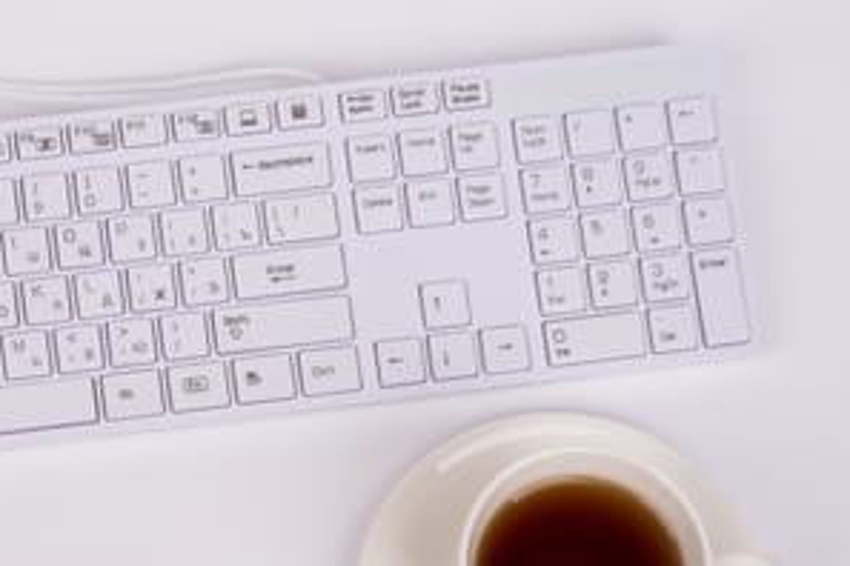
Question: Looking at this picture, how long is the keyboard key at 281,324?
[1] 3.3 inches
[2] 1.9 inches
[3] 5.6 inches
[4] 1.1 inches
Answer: [2]

